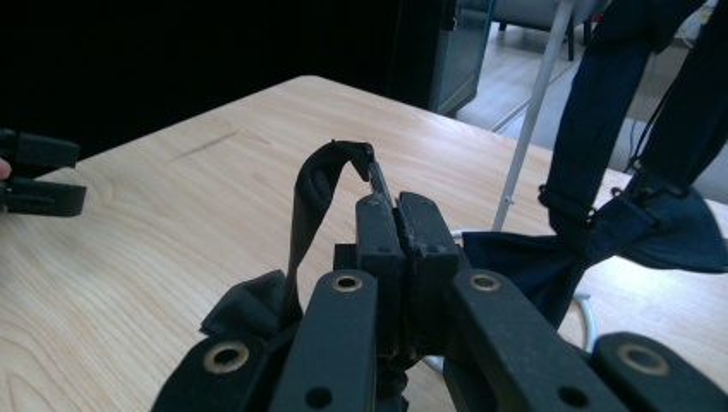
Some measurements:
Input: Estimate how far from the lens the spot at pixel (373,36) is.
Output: 1.325 metres, roughly.
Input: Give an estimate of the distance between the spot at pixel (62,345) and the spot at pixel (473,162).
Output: Roughly 0.377 metres in a straight line.
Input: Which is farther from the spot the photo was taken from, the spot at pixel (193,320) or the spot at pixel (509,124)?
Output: The spot at pixel (509,124) sits farther back.
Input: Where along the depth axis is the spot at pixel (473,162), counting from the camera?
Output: I'd say 0.406 metres.
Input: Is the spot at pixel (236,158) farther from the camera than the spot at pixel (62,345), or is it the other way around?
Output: It's the spot at pixel (236,158).
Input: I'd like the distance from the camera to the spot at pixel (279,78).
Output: Maybe 1.419 metres.
